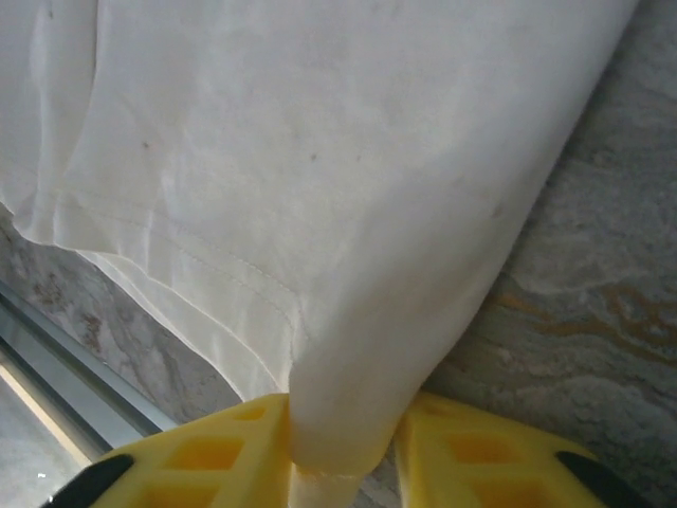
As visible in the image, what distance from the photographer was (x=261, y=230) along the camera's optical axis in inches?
4.37

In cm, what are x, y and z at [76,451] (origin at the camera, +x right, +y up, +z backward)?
(-13.0, -9.7, -20.2)

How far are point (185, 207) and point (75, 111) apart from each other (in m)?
0.08

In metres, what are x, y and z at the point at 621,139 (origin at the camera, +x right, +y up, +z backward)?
(0.044, 0.018, -0.064)

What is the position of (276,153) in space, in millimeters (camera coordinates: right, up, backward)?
(-16, 26, -105)

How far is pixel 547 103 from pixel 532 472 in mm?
57

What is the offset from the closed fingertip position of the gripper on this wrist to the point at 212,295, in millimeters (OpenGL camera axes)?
(-40, 23, -33)

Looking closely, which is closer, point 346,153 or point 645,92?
point 645,92

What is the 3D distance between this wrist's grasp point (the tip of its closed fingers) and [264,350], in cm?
3.1

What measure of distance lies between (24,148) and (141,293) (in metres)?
0.12

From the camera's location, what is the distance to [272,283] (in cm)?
11.1

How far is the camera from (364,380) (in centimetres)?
8.1

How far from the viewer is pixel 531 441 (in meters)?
0.07

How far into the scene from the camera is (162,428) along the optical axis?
6.15 inches

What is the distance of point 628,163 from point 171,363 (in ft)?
0.47

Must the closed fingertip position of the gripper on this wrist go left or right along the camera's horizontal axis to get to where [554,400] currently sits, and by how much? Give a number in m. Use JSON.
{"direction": "right", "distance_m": 0.038}

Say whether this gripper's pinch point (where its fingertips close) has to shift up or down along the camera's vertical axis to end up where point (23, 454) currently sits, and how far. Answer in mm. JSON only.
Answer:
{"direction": "down", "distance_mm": 86}

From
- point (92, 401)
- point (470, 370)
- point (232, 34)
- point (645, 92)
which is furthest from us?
point (92, 401)

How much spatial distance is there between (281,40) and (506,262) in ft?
0.24

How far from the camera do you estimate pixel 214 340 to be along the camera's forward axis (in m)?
0.13

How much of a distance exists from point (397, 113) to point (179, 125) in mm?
76

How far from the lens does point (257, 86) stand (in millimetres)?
106

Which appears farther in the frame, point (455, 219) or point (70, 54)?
point (70, 54)

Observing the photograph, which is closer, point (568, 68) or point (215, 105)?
point (568, 68)

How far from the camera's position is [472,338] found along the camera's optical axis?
0.08 meters

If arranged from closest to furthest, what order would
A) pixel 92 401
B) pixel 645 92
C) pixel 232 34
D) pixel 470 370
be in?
pixel 645 92 < pixel 470 370 < pixel 232 34 < pixel 92 401

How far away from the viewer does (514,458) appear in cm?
6.6
